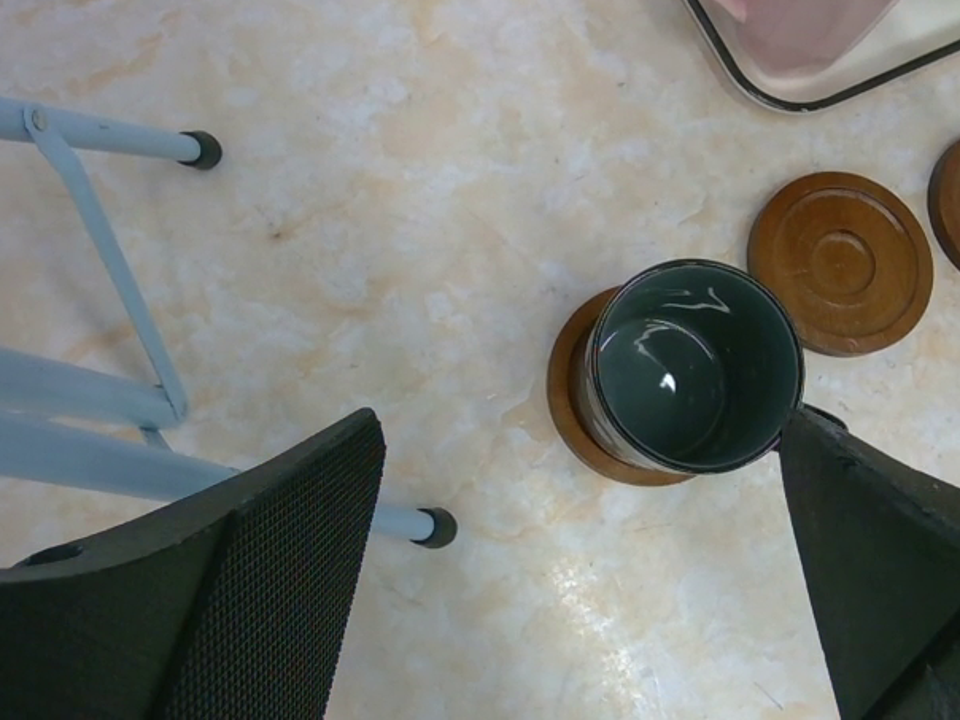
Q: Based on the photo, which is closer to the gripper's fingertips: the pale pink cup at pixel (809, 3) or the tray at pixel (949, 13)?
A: the pale pink cup
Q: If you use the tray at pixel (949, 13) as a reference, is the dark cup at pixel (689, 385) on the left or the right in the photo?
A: left
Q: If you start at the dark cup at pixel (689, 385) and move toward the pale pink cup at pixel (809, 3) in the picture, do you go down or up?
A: up
